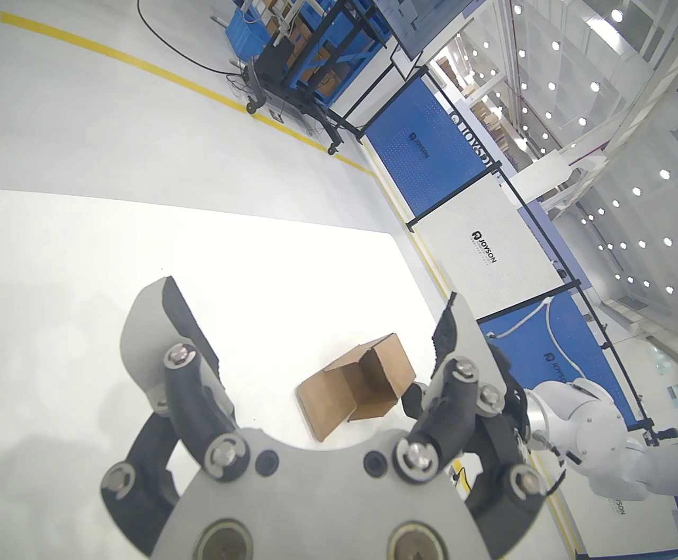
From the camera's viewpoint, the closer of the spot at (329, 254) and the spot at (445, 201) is the spot at (329, 254).
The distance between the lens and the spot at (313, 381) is 35.8 centimetres.
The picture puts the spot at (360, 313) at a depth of 53.2 centimetres.
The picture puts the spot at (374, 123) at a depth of 351.6 centimetres.
